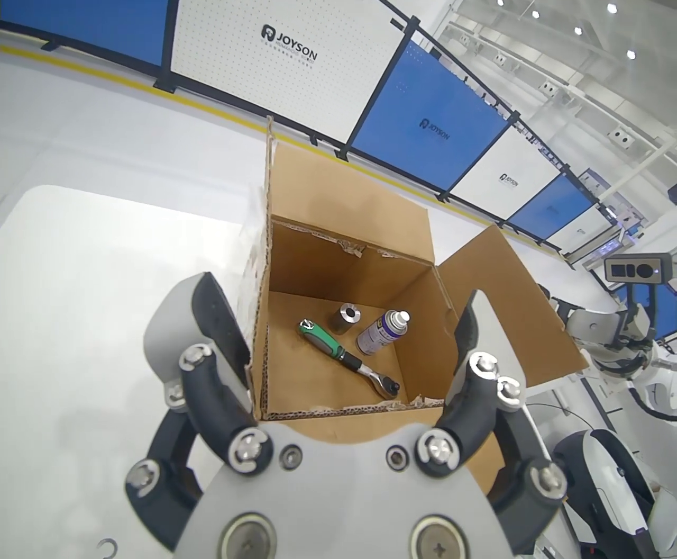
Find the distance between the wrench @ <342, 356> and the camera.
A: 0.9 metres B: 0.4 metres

B

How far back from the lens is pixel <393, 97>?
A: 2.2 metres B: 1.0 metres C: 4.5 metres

A

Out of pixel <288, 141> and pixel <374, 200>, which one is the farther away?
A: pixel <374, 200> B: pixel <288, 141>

B

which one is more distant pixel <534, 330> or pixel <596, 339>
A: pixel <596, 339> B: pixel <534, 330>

B

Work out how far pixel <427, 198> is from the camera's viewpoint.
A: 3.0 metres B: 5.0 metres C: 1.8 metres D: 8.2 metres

A

